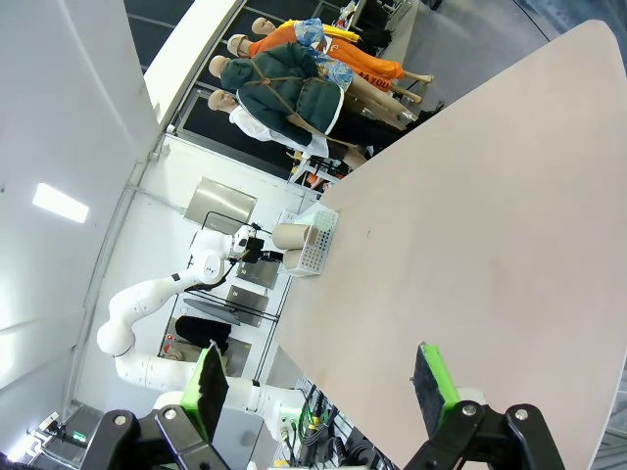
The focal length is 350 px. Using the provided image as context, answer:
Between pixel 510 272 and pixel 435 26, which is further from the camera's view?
pixel 435 26

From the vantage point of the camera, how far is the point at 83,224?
285.5 cm

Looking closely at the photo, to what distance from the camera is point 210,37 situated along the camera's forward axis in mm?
3936

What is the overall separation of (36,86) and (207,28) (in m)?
3.238

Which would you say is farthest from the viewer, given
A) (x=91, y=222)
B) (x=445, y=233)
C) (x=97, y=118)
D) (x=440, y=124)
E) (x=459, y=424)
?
(x=91, y=222)

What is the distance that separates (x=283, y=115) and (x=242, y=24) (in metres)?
3.405

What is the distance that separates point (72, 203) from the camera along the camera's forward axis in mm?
2486

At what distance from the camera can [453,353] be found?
1.288ft

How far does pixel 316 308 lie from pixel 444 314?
20.76 inches

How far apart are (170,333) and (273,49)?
11.370ft

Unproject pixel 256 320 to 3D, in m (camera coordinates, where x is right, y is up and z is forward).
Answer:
(-0.738, -0.911, 4.400)

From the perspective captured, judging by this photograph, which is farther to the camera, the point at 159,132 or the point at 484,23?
the point at 159,132

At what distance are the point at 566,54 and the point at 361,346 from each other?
1.871 feet

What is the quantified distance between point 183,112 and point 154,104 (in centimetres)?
49.0

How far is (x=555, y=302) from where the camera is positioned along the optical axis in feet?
0.915

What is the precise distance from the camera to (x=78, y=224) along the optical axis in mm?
2749

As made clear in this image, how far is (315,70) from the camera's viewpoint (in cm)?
219.1

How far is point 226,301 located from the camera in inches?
170.24

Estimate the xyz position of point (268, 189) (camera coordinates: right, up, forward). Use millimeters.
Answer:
(-589, 761, 4522)

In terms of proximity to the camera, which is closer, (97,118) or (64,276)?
(97,118)

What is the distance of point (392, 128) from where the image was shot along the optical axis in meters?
2.315

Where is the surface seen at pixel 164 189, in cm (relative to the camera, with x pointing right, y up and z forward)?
(-188.8, 74.1, 416.1)

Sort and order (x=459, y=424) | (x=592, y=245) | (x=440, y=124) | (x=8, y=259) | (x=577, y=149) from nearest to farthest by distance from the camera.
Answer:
(x=459, y=424) < (x=592, y=245) < (x=577, y=149) < (x=440, y=124) < (x=8, y=259)
